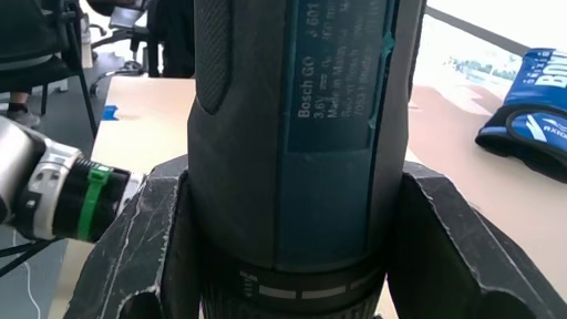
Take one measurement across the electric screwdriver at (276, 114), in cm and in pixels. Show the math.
True size ≈ 3.3 cm
Edges: (192, 113), (407, 118)
Apparent size = √((407 - 192)² + (118 - 113)²) = 215 px
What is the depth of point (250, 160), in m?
0.063
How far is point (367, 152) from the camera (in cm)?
6.4
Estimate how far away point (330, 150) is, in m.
0.062
